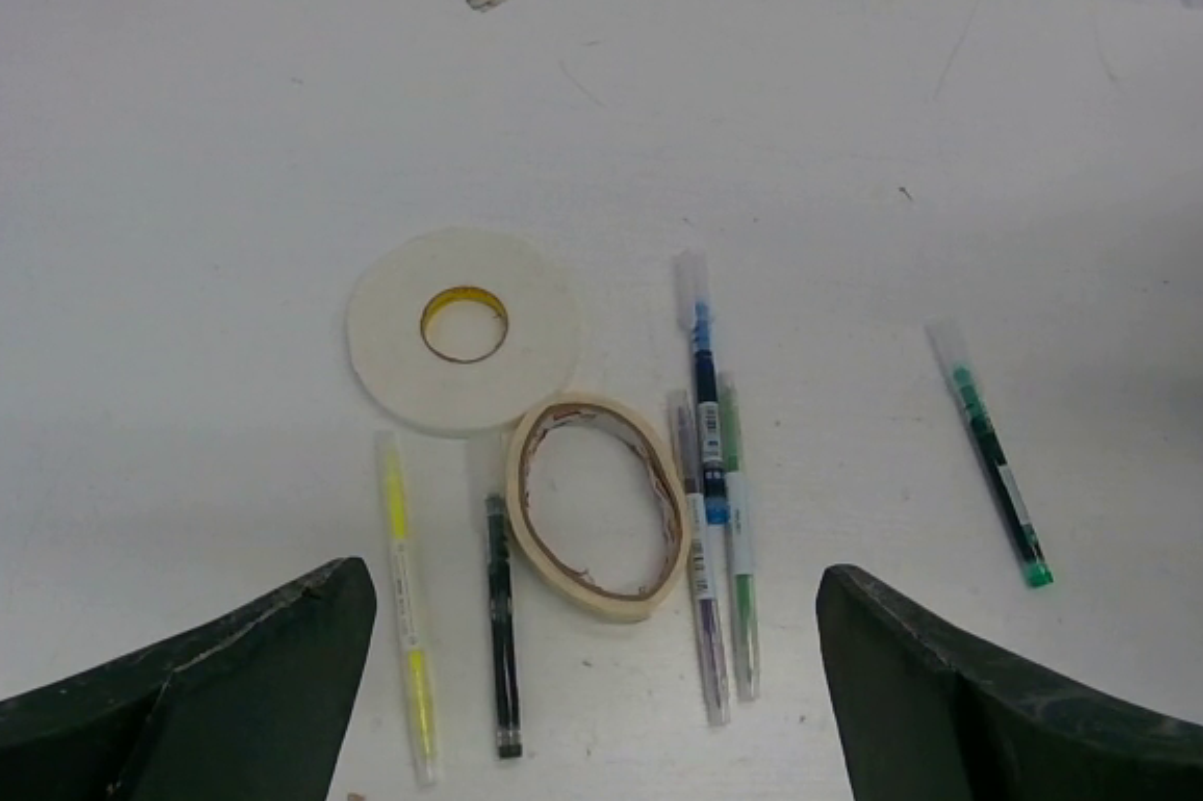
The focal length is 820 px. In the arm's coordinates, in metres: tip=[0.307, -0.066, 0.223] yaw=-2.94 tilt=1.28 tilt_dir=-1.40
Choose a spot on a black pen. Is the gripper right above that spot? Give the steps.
Black pen: at (500, 564)
Where the gripper would land: (550, 718)
Gap right in the picture: about -0.025 m
Gap up in the picture: about 0.063 m
Picture right, in the arm's axes = (cos(yaw), sin(yaw)) = (cos(-2.94), sin(-2.94)) = (-0.980, -0.200)
Picture up, in the arm's axes = (-sin(yaw), cos(yaw)) = (0.200, -0.980)
Move = gap right * picture right + gap up * picture up = -0.025 * (-0.980, -0.200) + 0.063 * (0.200, -0.980) = (0.037, -0.057) m
Target = tip + move = (0.307, -0.066) + (0.037, -0.057) = (0.344, -0.123) m
Length of the move = sqrt(0.037^2 + (-0.057)^2) = 0.068 m
Lined up (within 0.02 m)? 0.068 >= 0.02, so no
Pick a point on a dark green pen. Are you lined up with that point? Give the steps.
Dark green pen: at (950, 346)
Where the gripper would land: (550, 718)
Gap right in the picture: about 0.196 m
Gap up in the picture: about 0.188 m
Picture right, in the arm's axes = (cos(yaw), sin(yaw)) = (cos(-2.94), sin(-2.94)) = (-0.980, -0.200)
Picture up, in the arm's axes = (-sin(yaw), cos(yaw)) = (0.200, -0.980)
Move = gap right * picture right + gap up * picture up = 0.196 * (-0.980, -0.200) + 0.188 * (0.200, -0.980) = (-0.154, -0.223) m
Target = tip + move = (0.307, -0.066) + (-0.154, -0.223) = (0.153, -0.289) m
Length of the move = sqrt((-0.154)^2 + (-0.223)^2) = 0.271 m
Lined up (within 0.02 m)? 0.271 >= 0.02, so no
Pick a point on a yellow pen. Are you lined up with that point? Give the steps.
Yellow pen: at (408, 589)
Where the gripper would land: (550, 718)
Gap right in the picture: about -0.062 m
Gap up in the picture: about 0.051 m
Picture right, in the arm's axes = (cos(yaw), sin(yaw)) = (cos(-2.94), sin(-2.94)) = (-0.980, -0.200)
Picture up, in the arm's axes = (-sin(yaw), cos(yaw)) = (0.200, -0.980)
Move = gap right * picture right + gap up * picture up = -0.062 * (-0.980, -0.200) + 0.051 * (0.200, -0.980) = (0.071, -0.038) m
Target = tip + move = (0.307, -0.066) + (0.071, -0.038) = (0.378, -0.104) m
Length of the move = sqrt(0.071^2 + (-0.038)^2) = 0.081 m
Lined up (within 0.02 m)? 0.081 >= 0.02, so no
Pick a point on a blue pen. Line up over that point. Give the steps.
Blue pen: at (689, 267)
Where the gripper would land: (550, 718)
Gap right in the picture: about 0.061 m
Gap up in the picture: about 0.224 m
Picture right, in the arm's axes = (cos(yaw), sin(yaw)) = (cos(-2.94), sin(-2.94)) = (-0.980, -0.200)
Picture up, in the arm's axes = (-sin(yaw), cos(yaw)) = (0.200, -0.980)
Move = gap right * picture right + gap up * picture up = 0.061 * (-0.980, -0.200) + 0.224 * (0.200, -0.980) = (-0.015, -0.232) m
Target = tip + move = (0.307, -0.066) + (-0.015, -0.232) = (0.292, -0.298) m
Length of the move = sqrt((-0.015)^2 + (-0.232)^2) = 0.232 m
Lined up already (within 0.02 m)? 0.232 >= 0.02, so no
